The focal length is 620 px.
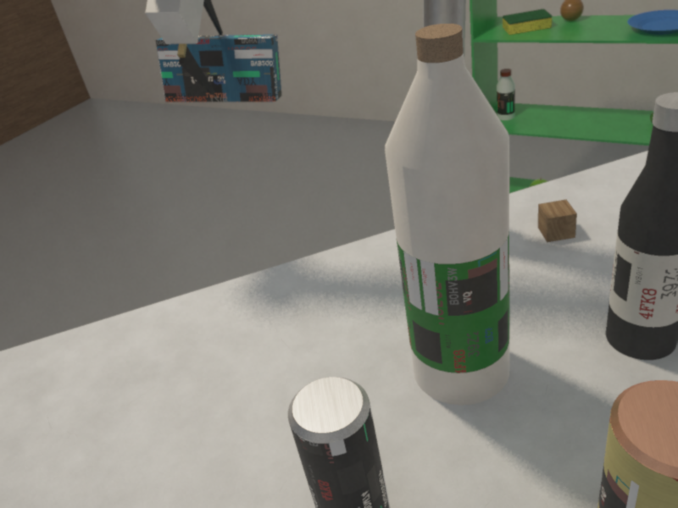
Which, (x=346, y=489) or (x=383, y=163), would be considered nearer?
(x=346, y=489)

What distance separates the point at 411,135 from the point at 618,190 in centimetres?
46.7

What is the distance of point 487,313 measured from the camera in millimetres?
489

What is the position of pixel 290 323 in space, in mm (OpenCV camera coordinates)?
(-53, 75, 670)

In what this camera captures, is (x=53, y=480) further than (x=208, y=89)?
No

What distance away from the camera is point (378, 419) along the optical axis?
1.789 ft

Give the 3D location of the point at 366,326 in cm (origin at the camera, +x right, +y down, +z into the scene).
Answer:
(2.9, 7.5, 64.7)

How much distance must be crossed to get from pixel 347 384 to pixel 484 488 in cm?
15.9

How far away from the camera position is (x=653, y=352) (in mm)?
545

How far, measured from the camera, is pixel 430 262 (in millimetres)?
461

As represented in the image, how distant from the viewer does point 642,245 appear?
0.490 meters

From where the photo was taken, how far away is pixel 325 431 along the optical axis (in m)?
0.376

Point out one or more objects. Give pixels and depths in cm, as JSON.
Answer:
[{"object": "bottle", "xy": [452, 224], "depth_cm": 43.6}, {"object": "block", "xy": [557, 220], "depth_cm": 69.8}, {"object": "box", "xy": [224, 69], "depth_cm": 88.0}]

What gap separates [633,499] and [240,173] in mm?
2651

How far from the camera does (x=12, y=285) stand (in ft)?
7.904

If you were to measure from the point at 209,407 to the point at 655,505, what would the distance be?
0.381 meters

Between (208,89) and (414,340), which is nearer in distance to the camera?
(414,340)

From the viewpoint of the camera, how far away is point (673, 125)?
441 mm
